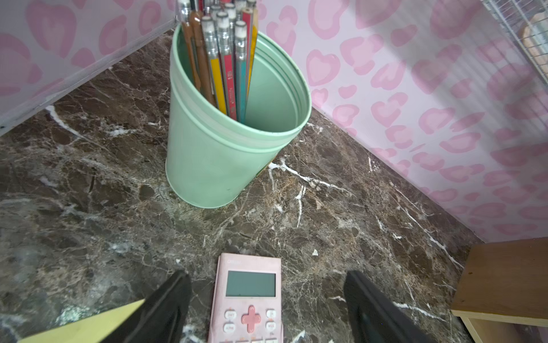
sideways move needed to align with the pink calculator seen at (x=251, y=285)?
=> left: 1.9 centimeters
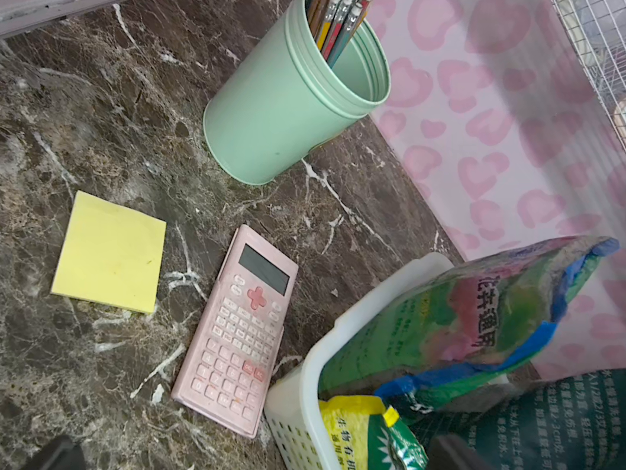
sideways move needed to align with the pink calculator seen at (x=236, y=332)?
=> left: 1.7 centimeters
